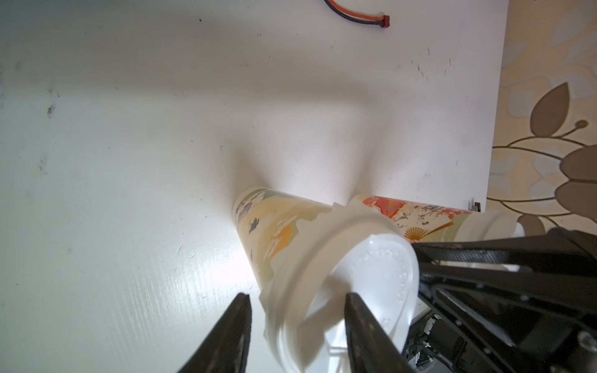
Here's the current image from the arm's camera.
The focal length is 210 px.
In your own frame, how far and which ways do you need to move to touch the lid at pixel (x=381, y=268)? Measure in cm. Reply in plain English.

4.4cm to the right, 0.2cm up and 1.8cm forward to reach the lid at pixel (x=381, y=268).

